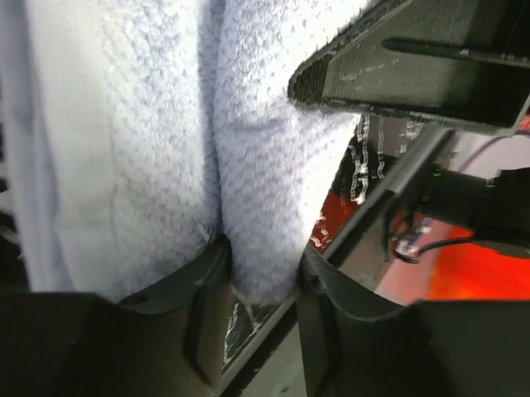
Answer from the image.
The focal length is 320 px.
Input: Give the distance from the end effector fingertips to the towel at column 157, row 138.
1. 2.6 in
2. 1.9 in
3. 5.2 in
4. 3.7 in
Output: 1
